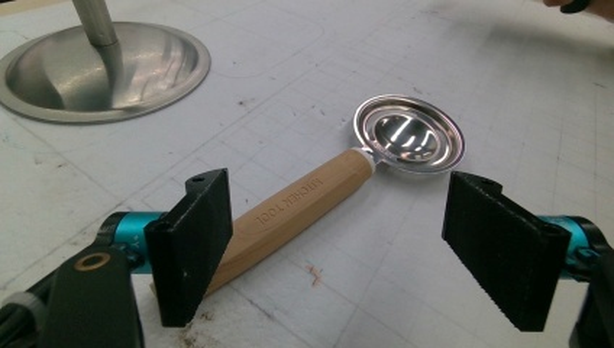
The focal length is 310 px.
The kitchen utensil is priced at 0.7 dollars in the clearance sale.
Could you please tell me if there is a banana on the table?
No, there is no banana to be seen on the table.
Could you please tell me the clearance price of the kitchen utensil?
The clearance price of the kitchen utensil is 0.7 dollars.
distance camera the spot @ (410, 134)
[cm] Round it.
~21 cm.
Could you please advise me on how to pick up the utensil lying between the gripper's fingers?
I would suggest gripping it firmly around its wooden handle and keeping it level as you lift.
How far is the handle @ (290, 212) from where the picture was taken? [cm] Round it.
~15 cm.
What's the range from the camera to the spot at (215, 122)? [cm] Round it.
~21 cm.
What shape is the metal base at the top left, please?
The metal base is round and flat, like a disc.
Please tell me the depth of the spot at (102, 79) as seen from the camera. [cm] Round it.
~22 cm.
